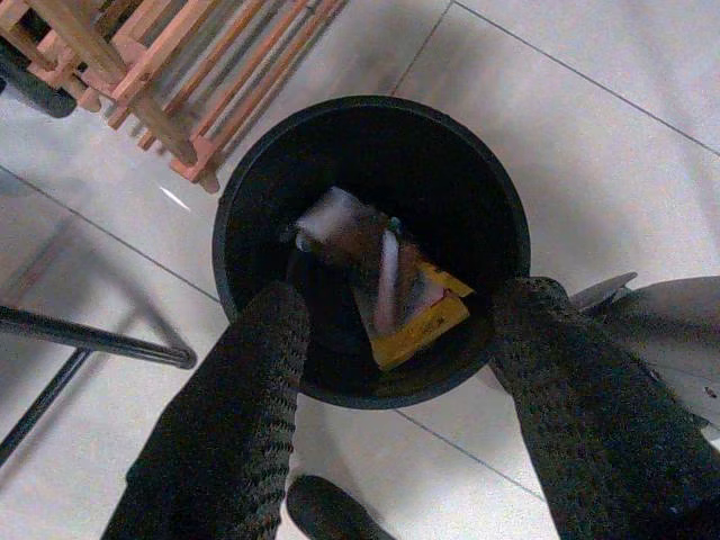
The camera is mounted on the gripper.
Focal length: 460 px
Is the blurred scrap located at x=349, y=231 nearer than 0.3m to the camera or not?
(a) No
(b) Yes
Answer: a
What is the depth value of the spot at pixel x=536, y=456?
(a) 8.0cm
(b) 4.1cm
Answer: a
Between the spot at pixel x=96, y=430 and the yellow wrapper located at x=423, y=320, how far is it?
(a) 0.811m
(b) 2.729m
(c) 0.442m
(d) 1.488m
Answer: c
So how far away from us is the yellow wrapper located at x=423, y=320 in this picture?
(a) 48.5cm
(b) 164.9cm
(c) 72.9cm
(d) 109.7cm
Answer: a
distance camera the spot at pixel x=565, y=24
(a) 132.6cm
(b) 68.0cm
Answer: b
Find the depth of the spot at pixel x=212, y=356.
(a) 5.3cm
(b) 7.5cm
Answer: b
